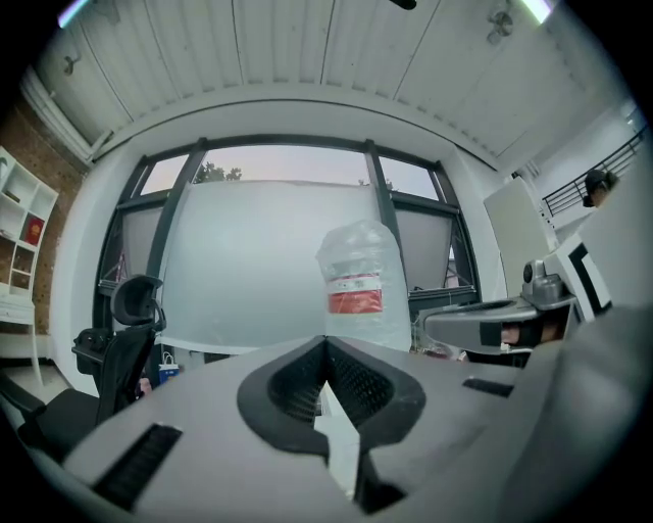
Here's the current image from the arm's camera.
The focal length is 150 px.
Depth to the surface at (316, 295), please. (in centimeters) 91.8 centimeters.
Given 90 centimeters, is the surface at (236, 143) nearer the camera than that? No.
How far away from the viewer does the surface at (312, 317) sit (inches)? 35.0 inches.
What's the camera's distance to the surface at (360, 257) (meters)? 0.388 meters.
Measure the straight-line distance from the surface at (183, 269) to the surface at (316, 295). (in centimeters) 93.8 centimeters.
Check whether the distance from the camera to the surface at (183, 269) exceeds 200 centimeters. No.
